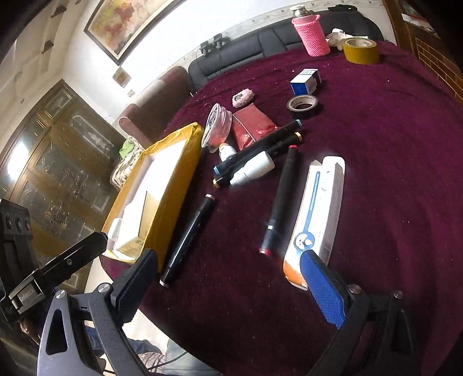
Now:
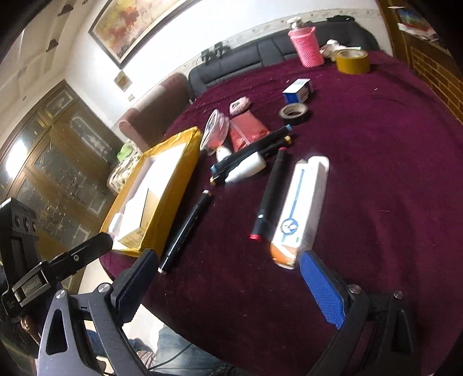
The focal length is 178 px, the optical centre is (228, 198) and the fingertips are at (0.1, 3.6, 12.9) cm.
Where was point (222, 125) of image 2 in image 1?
[224, 120]
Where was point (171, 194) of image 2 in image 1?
[172, 196]
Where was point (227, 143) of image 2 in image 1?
[230, 139]
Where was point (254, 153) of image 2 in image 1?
[261, 152]
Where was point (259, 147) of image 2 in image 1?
[266, 145]
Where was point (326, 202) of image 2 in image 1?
[343, 210]
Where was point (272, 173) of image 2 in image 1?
[282, 175]
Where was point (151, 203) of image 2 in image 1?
[150, 208]
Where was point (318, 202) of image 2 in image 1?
[335, 211]
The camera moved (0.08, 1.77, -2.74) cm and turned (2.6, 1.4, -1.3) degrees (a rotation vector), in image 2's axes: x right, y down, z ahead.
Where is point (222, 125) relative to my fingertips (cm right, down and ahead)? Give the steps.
In image 1: (224, 120)
Lens distortion: small
Without the rotation = (224, 120) rotated by (-2.6, -1.4, 1.3) degrees = (221, 129)
Shift in y = 129 - 125 = 4 px, too small to triangulate
Estimated depth ≈ 32.8 cm
Right of the camera ≈ -1.3 cm
Down from the camera ≈ -14.4 cm
From the fingertips = (right, down, depth) - fingertips = (-1.3, -14.4, 32.8) - (0.1, 3.6, 12.9) = (-1.4, -18.0, 19.9) cm
Between the fingers? no
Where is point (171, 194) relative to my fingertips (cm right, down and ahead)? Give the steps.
In image 1: (172, 196)
Lens distortion: small
Without the rotation = (172, 196) rotated by (-2.6, -1.4, 1.3) degrees = (167, 203)
Shift in y = 203 - 194 = 9 px, too small to triangulate
Estimated depth ≈ 29.3 cm
Right of the camera ≈ -9.7 cm
Down from the camera ≈ -0.7 cm
From the fingertips = (right, down, depth) - fingertips = (-9.7, -0.7, 29.3) - (0.1, 3.6, 12.9) = (-9.8, -4.3, 16.4) cm
Between the fingers? no
